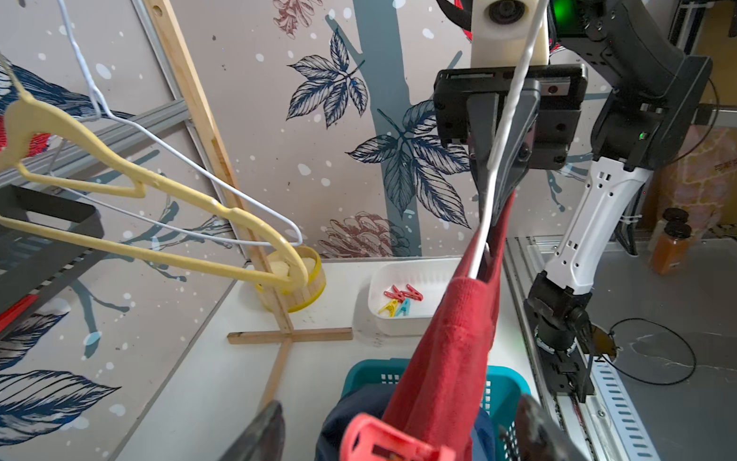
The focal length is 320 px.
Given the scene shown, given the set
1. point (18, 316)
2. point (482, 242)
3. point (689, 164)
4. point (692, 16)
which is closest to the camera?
point (482, 242)

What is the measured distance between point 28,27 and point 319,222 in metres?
0.607

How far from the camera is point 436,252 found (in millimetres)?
912

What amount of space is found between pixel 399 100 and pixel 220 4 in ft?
1.306

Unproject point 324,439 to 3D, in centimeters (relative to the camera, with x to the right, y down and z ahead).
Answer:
(-5.2, 24.0, 39.5)

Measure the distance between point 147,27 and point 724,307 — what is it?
4.163ft

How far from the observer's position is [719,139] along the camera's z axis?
0.580m

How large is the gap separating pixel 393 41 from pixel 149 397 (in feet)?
2.721

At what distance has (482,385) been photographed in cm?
10.5

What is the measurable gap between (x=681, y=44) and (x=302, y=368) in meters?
0.896

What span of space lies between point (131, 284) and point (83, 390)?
0.182m

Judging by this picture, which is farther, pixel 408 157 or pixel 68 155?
pixel 408 157

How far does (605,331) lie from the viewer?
57.2 cm

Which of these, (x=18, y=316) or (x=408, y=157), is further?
(x=408, y=157)

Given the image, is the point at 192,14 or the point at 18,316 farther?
the point at 192,14

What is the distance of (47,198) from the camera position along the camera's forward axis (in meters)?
0.444

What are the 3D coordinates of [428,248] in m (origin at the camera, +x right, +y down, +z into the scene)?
(0.177, 0.048, 0.906)

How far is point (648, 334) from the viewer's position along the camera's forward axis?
0.552 meters

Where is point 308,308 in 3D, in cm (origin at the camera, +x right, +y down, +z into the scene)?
(-13.8, 17.3, 76.6)

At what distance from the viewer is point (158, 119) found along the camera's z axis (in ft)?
2.191

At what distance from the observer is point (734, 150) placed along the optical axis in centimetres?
60.0

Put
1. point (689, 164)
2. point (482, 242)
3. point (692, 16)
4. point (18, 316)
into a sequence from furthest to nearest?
point (689, 164), point (692, 16), point (18, 316), point (482, 242)

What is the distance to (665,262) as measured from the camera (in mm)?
633
